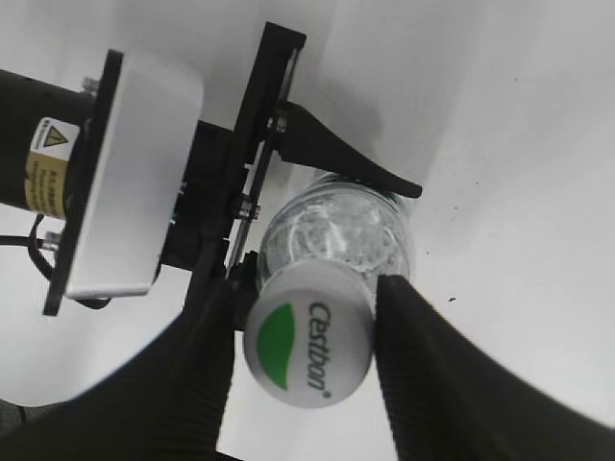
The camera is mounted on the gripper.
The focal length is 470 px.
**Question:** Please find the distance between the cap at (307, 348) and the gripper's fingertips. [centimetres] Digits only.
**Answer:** 1.5

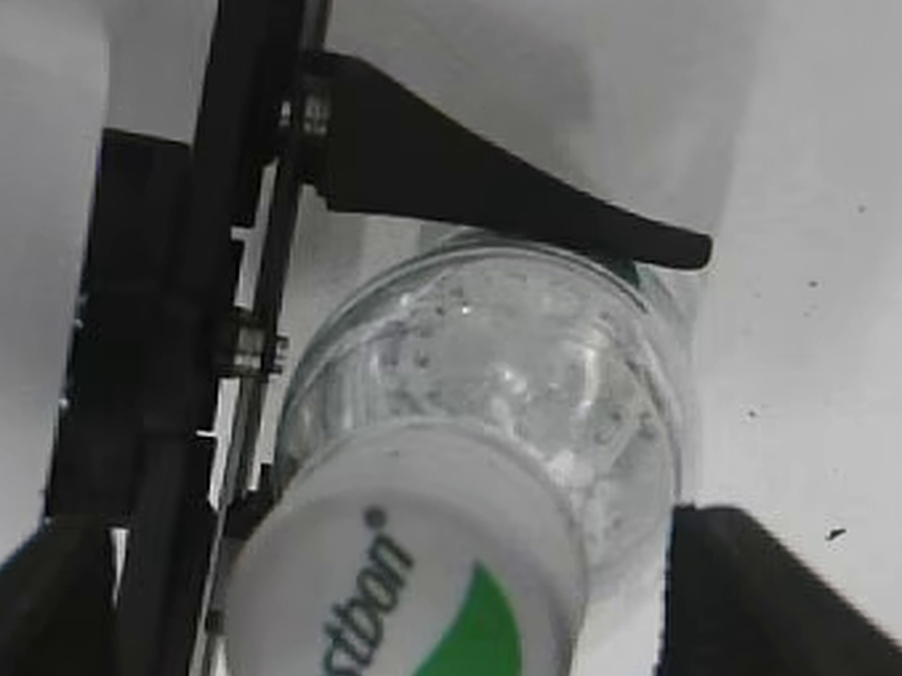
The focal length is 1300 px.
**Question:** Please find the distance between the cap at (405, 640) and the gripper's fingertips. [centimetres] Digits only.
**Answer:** 1.1

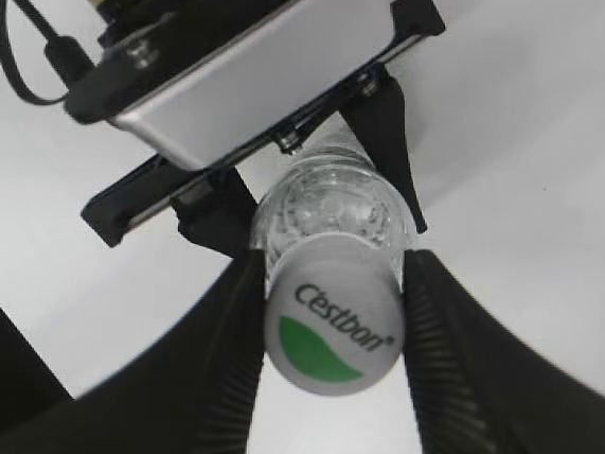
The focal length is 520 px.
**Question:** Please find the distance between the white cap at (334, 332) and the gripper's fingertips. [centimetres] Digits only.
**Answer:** 1.7

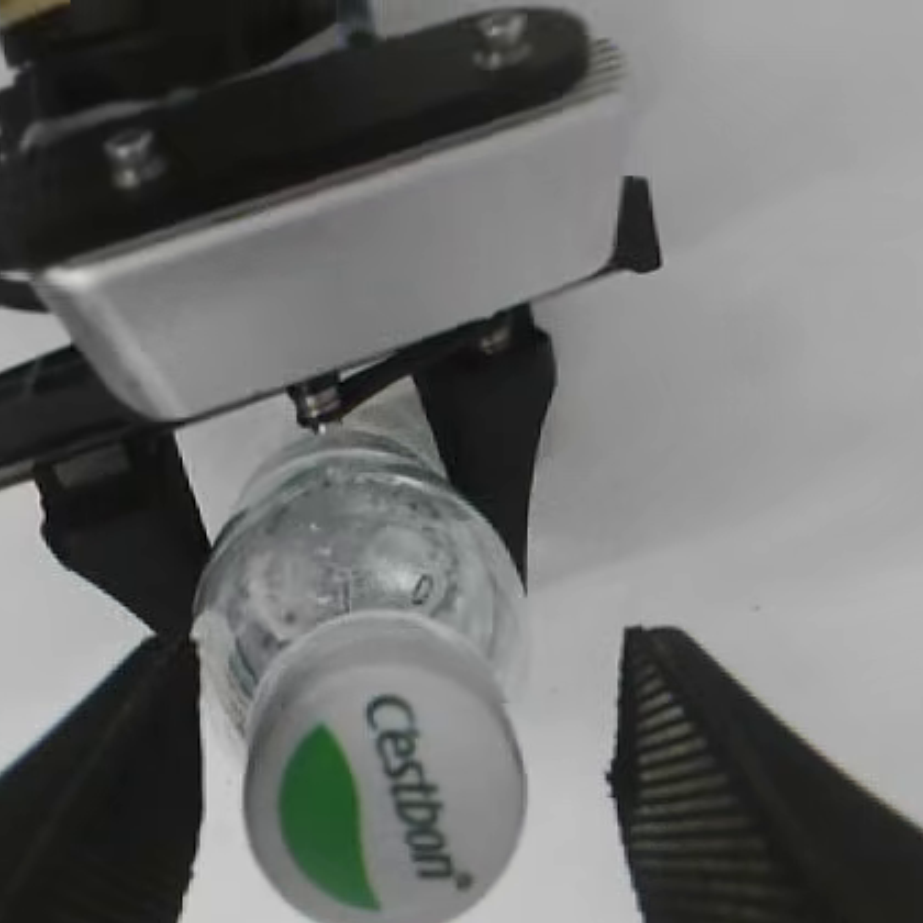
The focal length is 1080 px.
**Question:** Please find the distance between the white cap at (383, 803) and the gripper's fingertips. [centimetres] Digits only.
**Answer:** 1.2

